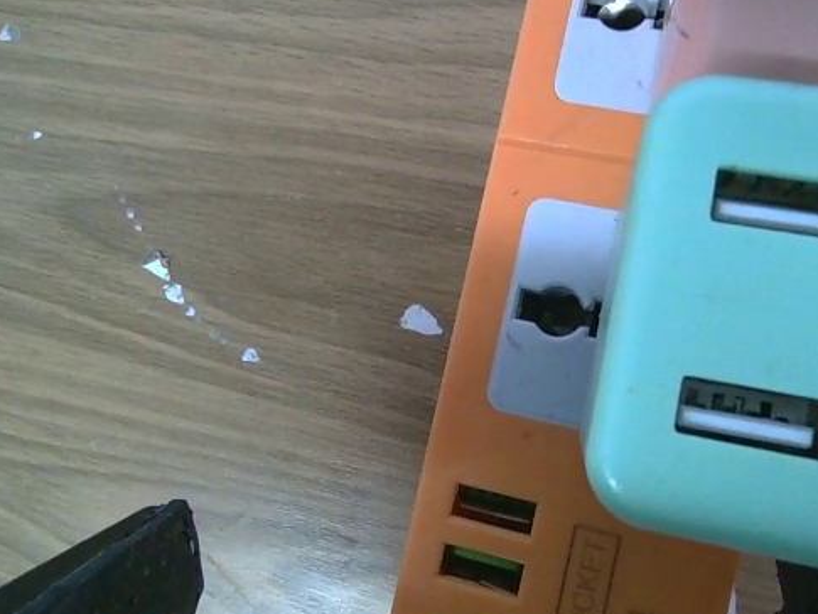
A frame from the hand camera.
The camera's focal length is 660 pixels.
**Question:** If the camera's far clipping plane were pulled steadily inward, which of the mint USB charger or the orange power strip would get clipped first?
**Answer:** The orange power strip

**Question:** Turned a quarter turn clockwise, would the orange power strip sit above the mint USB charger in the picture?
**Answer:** Yes

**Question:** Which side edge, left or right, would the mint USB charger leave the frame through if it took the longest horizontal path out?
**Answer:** Left

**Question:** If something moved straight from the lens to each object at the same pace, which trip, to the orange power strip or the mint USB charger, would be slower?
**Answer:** The orange power strip

